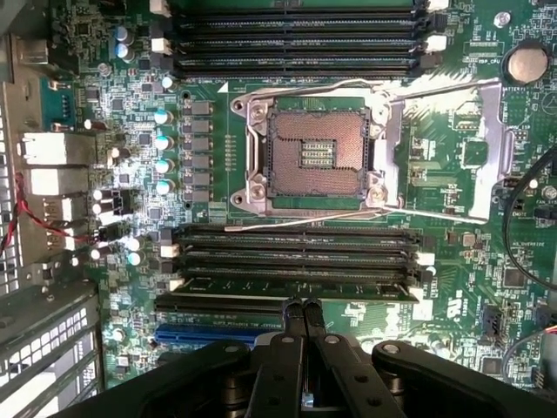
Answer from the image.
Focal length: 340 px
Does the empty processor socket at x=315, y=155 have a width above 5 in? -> No.
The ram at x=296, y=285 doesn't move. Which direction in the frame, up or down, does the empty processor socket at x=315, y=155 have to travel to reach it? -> down
